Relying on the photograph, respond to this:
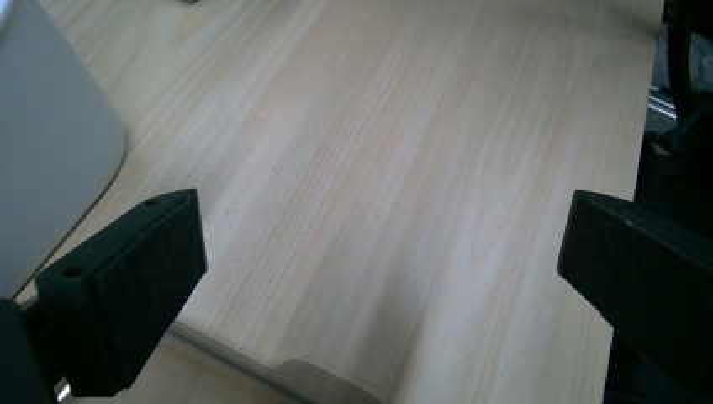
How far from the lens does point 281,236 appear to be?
155 mm

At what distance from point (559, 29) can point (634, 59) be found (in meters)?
0.048

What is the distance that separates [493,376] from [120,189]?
0.172 m

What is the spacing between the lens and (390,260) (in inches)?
6.14

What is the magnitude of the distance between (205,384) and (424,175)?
4.87 inches

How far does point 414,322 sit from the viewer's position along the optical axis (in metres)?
0.148

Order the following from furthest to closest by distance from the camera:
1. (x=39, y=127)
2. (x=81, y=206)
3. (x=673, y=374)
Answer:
(x=81, y=206)
(x=39, y=127)
(x=673, y=374)

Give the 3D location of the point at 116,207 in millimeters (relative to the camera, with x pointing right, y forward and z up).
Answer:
(-100, 151, -2)

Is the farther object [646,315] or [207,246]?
[207,246]

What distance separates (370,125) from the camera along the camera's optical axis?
0.590 feet

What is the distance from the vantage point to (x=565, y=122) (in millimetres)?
195

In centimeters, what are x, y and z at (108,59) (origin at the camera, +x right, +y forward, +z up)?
(-12.1, 17.7, 7.0)

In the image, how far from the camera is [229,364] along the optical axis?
133mm

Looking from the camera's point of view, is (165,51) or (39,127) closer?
(39,127)

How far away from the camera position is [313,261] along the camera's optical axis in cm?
15.2

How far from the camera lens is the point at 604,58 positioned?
21.6cm

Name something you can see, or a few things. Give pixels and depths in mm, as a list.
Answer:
- bare wooden table [404, 169]: 173 mm

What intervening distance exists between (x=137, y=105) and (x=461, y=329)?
0.579ft
